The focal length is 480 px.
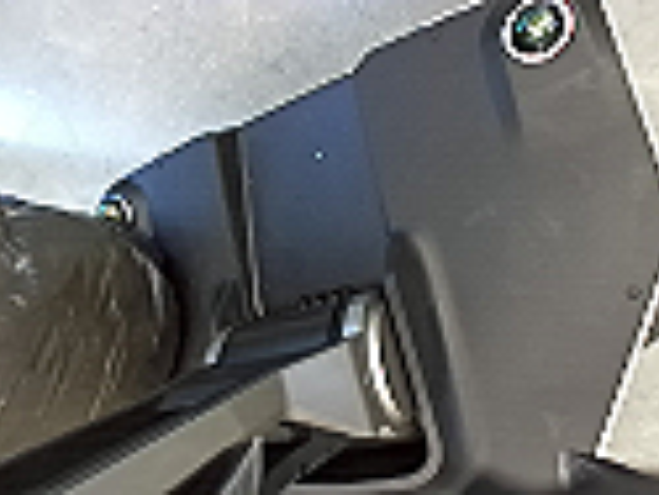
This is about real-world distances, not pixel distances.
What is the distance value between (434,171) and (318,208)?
0.147m

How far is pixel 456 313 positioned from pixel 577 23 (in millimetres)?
267

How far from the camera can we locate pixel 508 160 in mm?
417

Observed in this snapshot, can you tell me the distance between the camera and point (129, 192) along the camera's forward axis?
632 millimetres

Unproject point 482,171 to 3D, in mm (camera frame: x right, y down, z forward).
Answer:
(138, -69, 426)

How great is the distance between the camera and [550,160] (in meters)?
0.403

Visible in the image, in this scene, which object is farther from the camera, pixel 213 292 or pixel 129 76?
pixel 129 76

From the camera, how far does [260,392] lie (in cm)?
28.7

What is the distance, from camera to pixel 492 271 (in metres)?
0.414

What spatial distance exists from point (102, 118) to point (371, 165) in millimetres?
723

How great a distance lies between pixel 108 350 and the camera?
46.7cm

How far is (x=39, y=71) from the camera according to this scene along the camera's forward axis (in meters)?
1.061

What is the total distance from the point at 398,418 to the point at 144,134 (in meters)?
0.778

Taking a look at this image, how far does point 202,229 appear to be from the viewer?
0.580 meters

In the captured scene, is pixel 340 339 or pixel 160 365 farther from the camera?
pixel 160 365

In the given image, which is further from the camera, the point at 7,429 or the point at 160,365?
the point at 160,365

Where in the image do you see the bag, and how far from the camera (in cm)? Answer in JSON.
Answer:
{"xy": [23, 329], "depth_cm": 39.3}

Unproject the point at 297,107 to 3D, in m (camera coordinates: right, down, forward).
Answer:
(-0.037, -0.166, 0.567)
